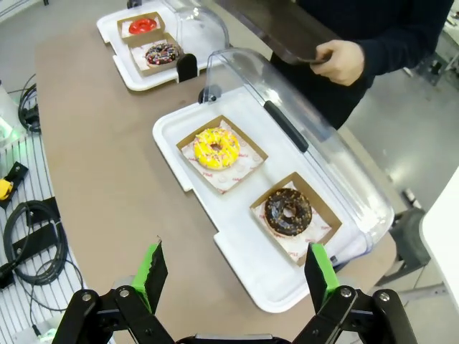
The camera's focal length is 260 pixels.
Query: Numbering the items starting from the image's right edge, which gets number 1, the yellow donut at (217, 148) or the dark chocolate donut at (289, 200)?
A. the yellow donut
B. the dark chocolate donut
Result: B
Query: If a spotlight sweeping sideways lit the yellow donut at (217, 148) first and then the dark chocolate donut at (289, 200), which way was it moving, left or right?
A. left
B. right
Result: B
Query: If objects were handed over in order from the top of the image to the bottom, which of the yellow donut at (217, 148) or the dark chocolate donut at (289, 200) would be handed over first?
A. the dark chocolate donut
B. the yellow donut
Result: B
